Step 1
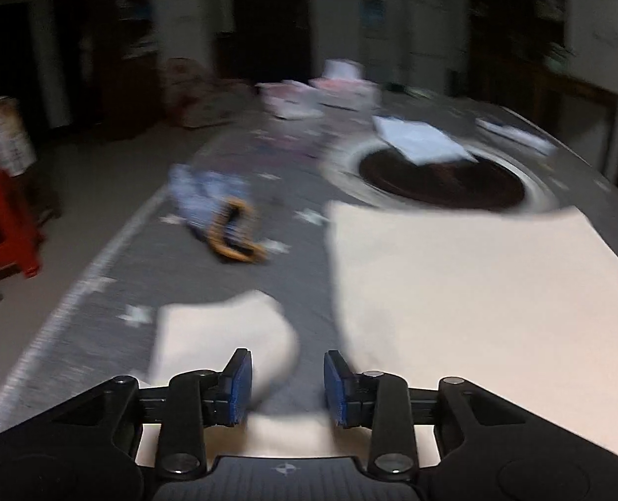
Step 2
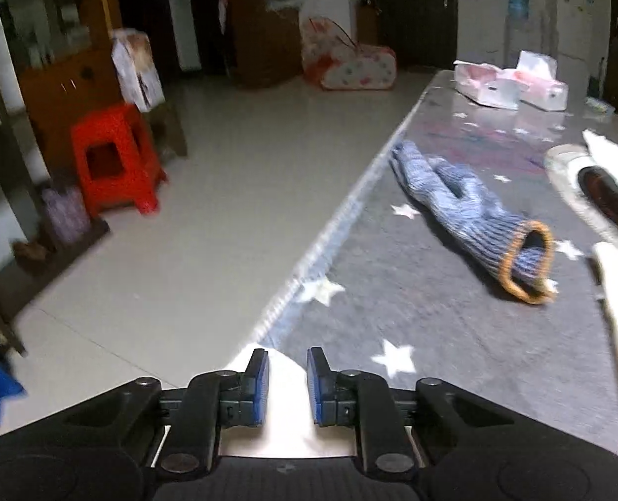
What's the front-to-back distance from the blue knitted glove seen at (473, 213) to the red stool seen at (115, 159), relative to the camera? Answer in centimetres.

The range offset of the red stool seen at (115, 159) beyond the blue knitted glove seen at (473, 213) is 126.7 cm.

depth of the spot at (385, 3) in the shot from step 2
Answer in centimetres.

The spot at (385, 3) in the shot from step 2 is at a depth of 375.1 cm.

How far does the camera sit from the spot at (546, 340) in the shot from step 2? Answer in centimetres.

Relative to the camera, the spot at (546, 340) in the shot from step 2 sits at a depth of 17.9 cm.

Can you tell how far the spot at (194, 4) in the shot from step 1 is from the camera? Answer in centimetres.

The depth at the spot at (194, 4) in the shot from step 1 is 322.7 cm.

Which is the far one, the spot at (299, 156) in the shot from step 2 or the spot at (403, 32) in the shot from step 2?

Comparing how far the spot at (299, 156) in the shot from step 2 and the spot at (403, 32) in the shot from step 2 are from the camera, the farther is the spot at (403, 32) in the shot from step 2.

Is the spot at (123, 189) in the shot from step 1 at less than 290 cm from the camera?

yes

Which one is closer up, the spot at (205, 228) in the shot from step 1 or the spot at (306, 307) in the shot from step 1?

Measured from the camera, the closer of the spot at (205, 228) in the shot from step 1 and the spot at (306, 307) in the shot from step 1 is the spot at (306, 307) in the shot from step 1.

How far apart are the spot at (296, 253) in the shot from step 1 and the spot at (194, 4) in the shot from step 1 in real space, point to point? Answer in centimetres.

The estimated distance from the spot at (194, 4) in the shot from step 1 to the spot at (296, 253) in the shot from step 1 is 417.1 cm.

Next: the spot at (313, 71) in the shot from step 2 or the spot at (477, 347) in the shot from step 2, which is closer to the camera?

Checking the spot at (313, 71) in the shot from step 2 against the spot at (477, 347) in the shot from step 2, the one with less depth is the spot at (477, 347) in the shot from step 2.

